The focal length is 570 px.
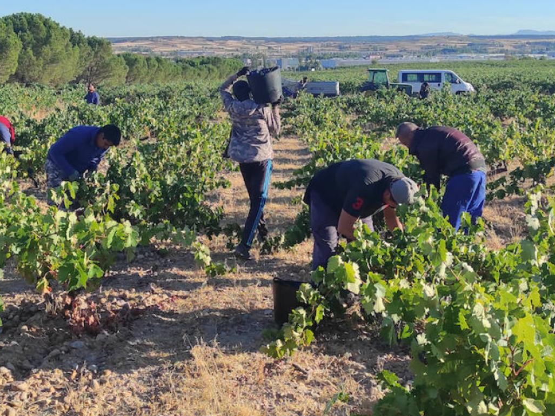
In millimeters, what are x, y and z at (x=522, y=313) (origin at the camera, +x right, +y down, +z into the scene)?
(843, 363, 1955)

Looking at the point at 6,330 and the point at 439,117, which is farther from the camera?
the point at 439,117

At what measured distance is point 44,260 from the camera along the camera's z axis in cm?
370

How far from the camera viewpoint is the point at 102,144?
16.9ft

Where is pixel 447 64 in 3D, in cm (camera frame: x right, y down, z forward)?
(2271, -1914, 7616)

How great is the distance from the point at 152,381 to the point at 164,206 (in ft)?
8.51

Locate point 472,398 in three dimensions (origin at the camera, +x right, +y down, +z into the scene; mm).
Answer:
(656, 643, 1919)

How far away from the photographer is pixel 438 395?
216 centimetres

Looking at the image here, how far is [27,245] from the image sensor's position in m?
3.41

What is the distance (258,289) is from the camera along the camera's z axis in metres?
4.91

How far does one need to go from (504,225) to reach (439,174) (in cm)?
247

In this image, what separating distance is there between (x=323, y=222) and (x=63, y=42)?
4494 centimetres

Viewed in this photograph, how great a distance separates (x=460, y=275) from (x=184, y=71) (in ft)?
185

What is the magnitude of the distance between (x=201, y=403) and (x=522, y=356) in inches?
78.4

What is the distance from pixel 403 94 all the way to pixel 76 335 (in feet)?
69.7

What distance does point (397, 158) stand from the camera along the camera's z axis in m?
6.47

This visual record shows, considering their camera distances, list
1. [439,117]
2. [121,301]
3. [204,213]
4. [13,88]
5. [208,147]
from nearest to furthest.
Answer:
[121,301] → [204,213] → [208,147] → [439,117] → [13,88]

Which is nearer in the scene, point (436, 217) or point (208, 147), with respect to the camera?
point (436, 217)

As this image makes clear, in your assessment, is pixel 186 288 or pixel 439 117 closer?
pixel 186 288

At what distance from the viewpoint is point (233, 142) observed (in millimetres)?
5299

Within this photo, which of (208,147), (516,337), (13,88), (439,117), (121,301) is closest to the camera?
(516,337)

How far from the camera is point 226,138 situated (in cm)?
1126

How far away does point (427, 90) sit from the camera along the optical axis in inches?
893
